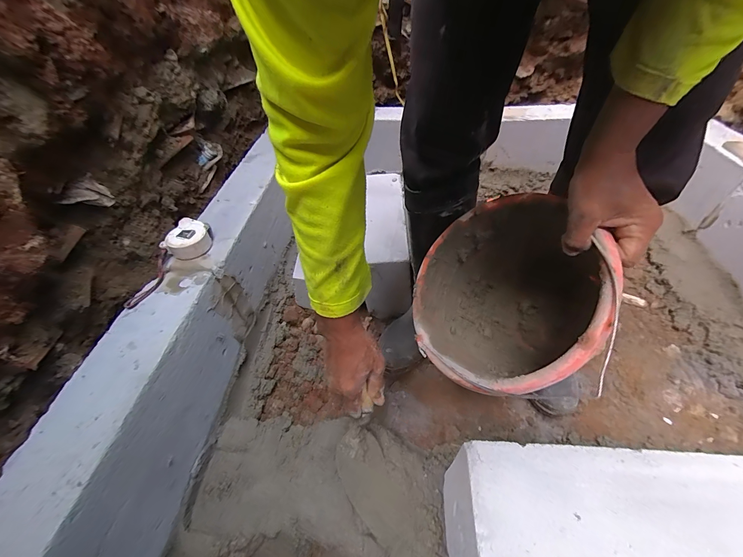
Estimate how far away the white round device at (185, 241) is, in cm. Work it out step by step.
Edges: (201, 221), (175, 258)
Real span ≈ 7.7 cm
Span in pixels = √((201 − 175)² + (258 − 221)²) = 45 px
Focal length ≈ 320 px
Distance = focal length × real span ÷ span in pixels = 320 × 7.7 ÷ 45 = 54.8 cm
